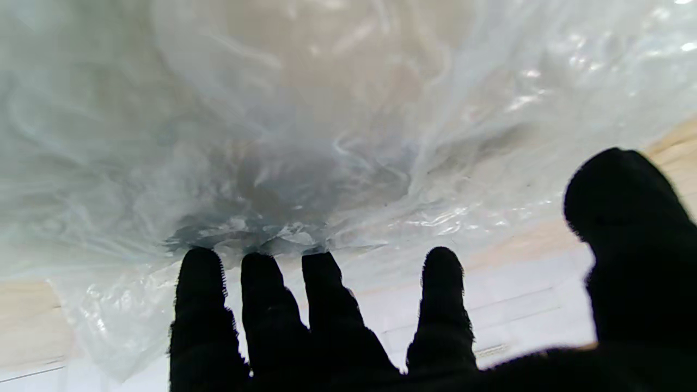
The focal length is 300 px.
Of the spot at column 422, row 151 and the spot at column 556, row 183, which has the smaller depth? The spot at column 422, row 151.
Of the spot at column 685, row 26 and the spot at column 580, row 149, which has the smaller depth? The spot at column 685, row 26.
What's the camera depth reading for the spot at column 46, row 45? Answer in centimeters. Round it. 5 centimeters.
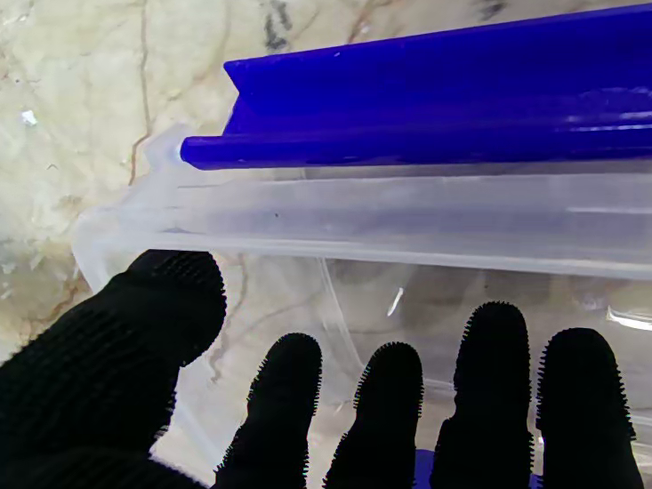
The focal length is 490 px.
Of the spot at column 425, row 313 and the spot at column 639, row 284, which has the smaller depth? The spot at column 639, row 284.
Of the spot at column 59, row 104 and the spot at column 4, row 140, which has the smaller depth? The spot at column 59, row 104.
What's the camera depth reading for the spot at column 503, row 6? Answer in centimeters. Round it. 11 centimeters.
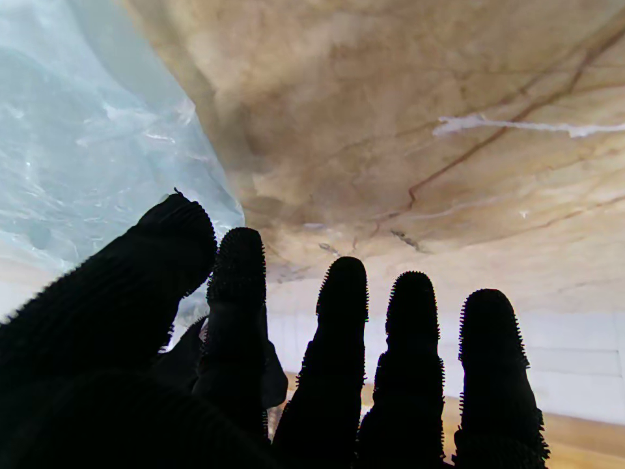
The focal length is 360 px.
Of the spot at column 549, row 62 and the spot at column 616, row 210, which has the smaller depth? The spot at column 549, row 62.
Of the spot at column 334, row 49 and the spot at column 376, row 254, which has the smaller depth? The spot at column 334, row 49.
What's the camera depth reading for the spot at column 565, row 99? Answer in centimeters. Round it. 8 centimeters.
